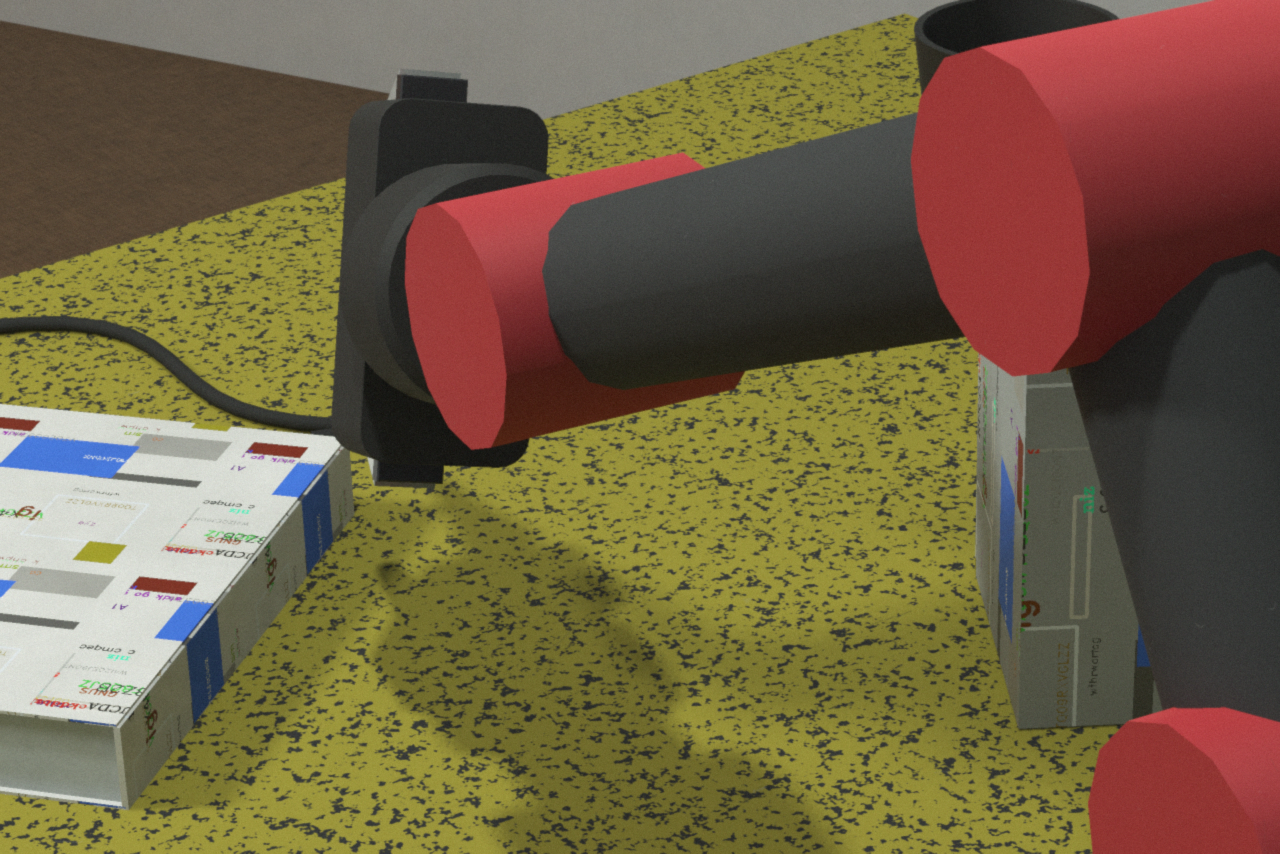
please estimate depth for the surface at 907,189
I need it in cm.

The range from the camera to the surface at 907,189 is 65.7 centimeters.

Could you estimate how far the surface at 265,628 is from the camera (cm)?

The estimated depth of the surface at 265,628 from the camera is 103.8 centimeters.

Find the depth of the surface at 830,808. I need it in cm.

Measured from the camera, the surface at 830,808 is 93.8 centimeters away.

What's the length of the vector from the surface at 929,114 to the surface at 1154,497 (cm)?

Measured point to point, the surface at 929,114 and the surface at 1154,497 are 8.3 centimeters apart.

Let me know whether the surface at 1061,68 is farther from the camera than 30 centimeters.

Yes.

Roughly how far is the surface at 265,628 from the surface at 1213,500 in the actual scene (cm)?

A string stretched from the surface at 265,628 to the surface at 1213,500 would measure 49.0 centimeters.

